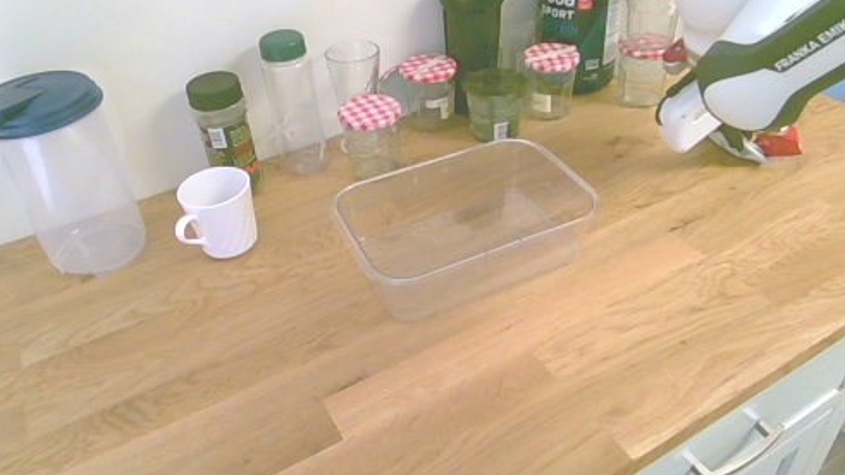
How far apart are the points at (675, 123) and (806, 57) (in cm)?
24.0
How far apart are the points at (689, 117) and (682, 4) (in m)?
0.140
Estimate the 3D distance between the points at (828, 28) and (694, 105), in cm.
26.3
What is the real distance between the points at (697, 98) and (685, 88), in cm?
1.8
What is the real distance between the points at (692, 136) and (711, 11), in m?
0.175
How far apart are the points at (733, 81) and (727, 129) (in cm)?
26.2
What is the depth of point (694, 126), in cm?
77.3
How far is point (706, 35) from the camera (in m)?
0.683
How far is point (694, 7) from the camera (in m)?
0.658
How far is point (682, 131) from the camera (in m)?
0.768
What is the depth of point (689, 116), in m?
0.756
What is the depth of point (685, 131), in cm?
77.2
